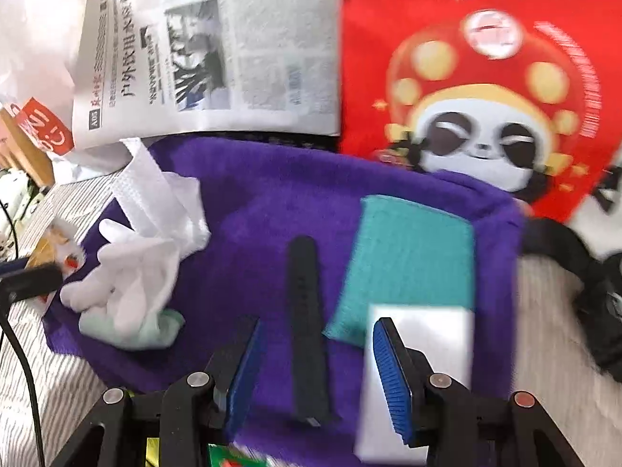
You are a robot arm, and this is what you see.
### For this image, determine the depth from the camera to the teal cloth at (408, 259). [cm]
Roughly 19.1 centimetres.

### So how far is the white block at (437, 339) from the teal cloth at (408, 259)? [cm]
7.2 centimetres or so.

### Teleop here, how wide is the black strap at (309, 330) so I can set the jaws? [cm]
2.2 centimetres, roughly.

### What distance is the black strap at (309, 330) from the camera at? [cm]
Roughly 18.2 centimetres.

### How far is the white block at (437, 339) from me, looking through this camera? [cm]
I'd say 12.9 centimetres.

